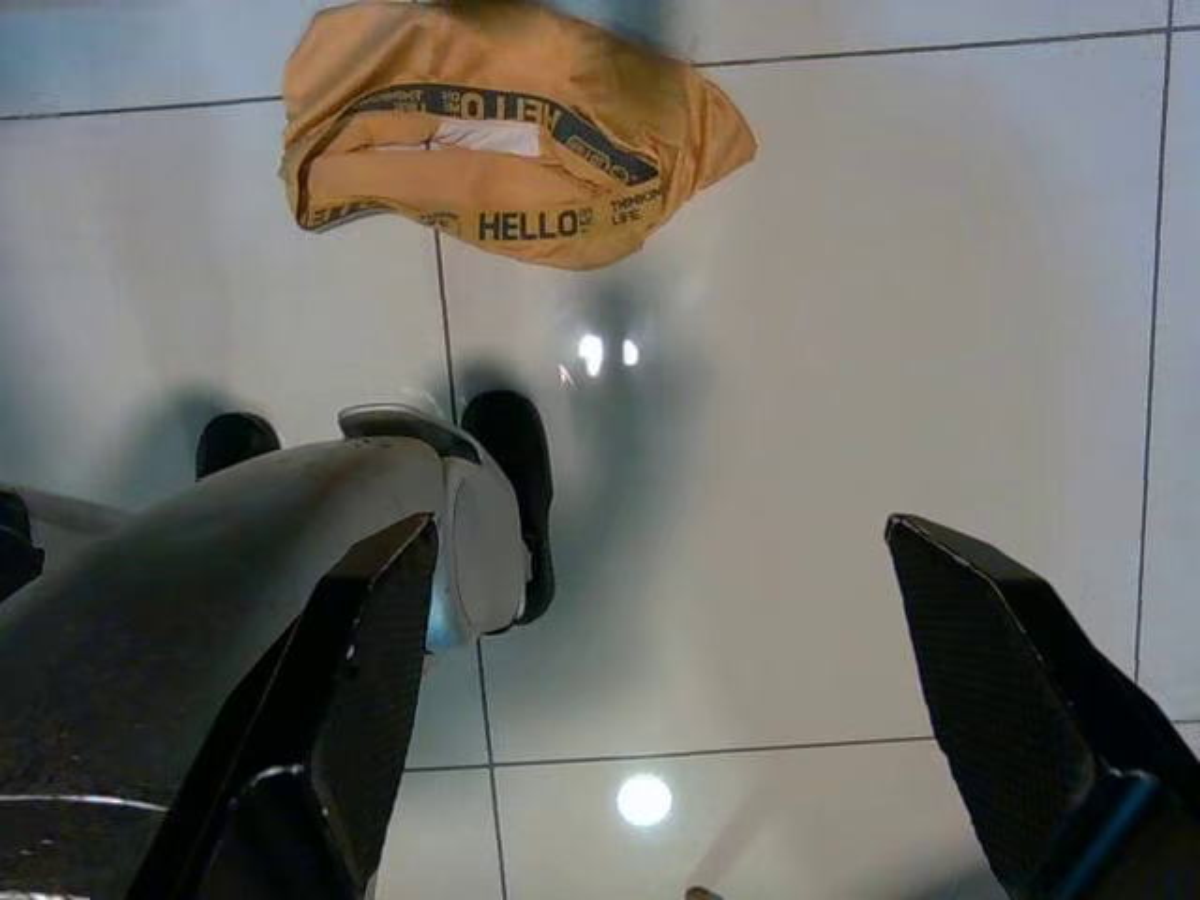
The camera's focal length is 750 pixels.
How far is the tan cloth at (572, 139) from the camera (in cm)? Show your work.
Real size ≈ 35.1 cm
Edges: (286, 96), (738, 165)
Size in the image = √((738 - 286)² + (165 - 96)²) = 457 px
Depth = focal length · real size / size in the image = 750 · 35.1 / 457 = 57.6 cm
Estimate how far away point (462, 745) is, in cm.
68.6
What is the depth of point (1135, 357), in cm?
63.5
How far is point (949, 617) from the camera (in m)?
0.097
